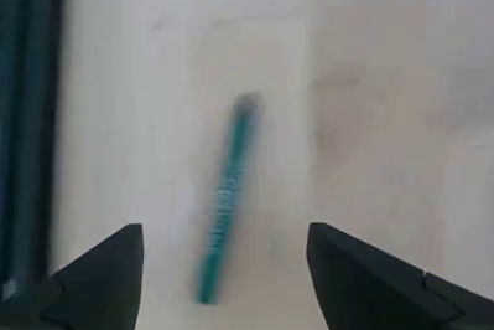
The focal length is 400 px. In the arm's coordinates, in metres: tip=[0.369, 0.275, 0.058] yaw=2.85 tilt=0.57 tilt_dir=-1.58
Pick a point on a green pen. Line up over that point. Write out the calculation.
Green pen: pixel (224, 195)
Where the gripper would land: (243, 247)
Offset right in the image ≈ -0.007 m
Offset up in the image ≈ 0.022 m
Image right, in the arm's axes = (cos(yaw), sin(yaw)) = (cos(2.85), sin(2.85)) = (-0.958, 0.287)
Image up, in the arm's axes = (-sin(yaw), cos(yaw)) = (-0.287, -0.958)
Move = offset right × image right + offset up × image up = -0.007 × (-0.958, 0.287) + 0.022 × (-0.287, -0.958) = (0.000, -0.023) m
New position = tip + move = (0.369, 0.275) + (0.000, -0.023) = (0.369, 0.252) m
Distance to move = √(0.000² + (-0.023)²) = 0.023 m
Lined up already (within 0.02 m)? 0.023 ≥ 0.02, so no
